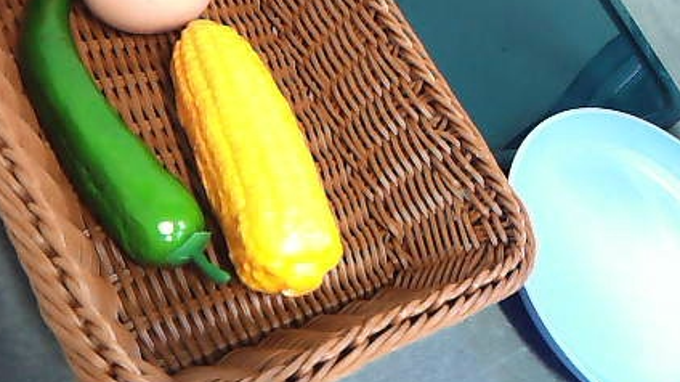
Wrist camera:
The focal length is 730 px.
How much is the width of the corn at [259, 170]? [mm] ~45 mm.
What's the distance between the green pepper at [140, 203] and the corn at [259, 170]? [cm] ~4.6 cm.
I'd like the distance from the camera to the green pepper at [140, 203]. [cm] ~27.5 cm.
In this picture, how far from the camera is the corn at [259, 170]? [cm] ~28.6 cm.
